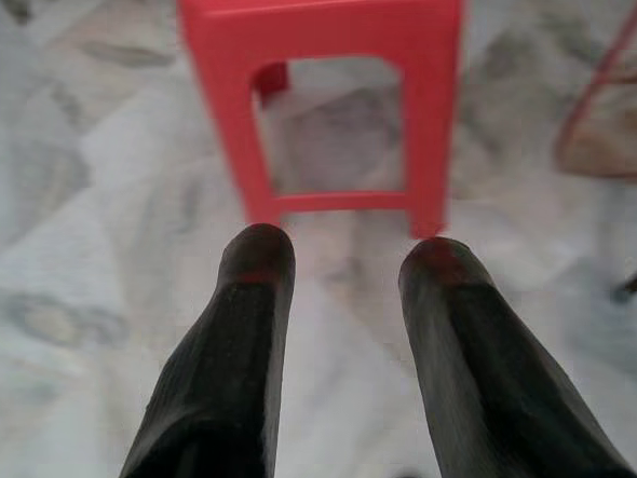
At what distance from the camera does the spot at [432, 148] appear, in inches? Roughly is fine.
21 in.
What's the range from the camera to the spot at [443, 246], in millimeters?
95 mm.
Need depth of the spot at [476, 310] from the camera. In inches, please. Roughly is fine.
3 in.
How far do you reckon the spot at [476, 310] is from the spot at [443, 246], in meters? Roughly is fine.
0.03 m.
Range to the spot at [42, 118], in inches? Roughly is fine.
39 in.
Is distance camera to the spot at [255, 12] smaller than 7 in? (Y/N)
N.
